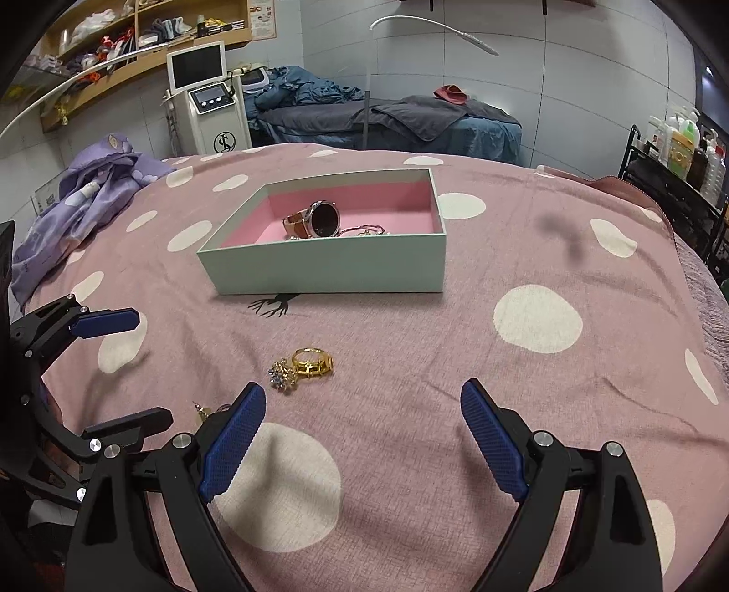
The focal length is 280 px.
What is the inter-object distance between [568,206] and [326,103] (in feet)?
5.61

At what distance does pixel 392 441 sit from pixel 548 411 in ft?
0.28

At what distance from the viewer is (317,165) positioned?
0.45m

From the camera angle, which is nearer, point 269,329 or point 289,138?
point 269,329

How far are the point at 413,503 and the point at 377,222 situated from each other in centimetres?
26.0

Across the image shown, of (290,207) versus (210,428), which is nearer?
(210,428)

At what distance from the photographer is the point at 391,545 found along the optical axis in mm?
83

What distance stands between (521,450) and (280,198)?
336mm

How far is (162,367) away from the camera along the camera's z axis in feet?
0.55

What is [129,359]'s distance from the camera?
0.555ft

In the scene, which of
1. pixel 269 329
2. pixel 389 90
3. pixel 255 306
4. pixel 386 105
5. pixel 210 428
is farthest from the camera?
pixel 389 90

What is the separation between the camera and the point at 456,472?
0.344ft

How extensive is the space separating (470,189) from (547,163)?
3.622 feet

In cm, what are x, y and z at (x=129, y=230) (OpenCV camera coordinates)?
(-42.9, -13.9, 36.1)

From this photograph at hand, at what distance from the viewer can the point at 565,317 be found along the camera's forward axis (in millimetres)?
161

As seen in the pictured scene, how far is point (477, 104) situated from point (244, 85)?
1.81 m

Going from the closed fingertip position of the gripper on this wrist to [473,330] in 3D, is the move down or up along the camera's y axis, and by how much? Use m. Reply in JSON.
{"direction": "up", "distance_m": 0.021}

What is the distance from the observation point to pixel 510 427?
7.6 cm

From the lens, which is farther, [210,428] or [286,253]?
[286,253]

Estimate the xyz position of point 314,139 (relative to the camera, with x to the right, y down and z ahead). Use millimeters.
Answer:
(-243, -811, 1169)

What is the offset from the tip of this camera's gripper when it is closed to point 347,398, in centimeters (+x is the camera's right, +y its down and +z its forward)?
(-1.0, 1.3, 1.6)

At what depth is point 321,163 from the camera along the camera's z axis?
0.45 meters

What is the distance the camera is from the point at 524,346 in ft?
0.50

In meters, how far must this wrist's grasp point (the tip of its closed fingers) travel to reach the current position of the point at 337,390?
0.03

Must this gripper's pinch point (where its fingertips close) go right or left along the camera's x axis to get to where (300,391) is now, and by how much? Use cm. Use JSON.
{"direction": "left", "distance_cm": 3.7}

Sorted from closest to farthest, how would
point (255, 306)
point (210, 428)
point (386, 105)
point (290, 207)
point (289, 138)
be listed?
point (210, 428), point (255, 306), point (290, 207), point (386, 105), point (289, 138)

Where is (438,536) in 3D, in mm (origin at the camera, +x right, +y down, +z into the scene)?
(30, 94, 83)
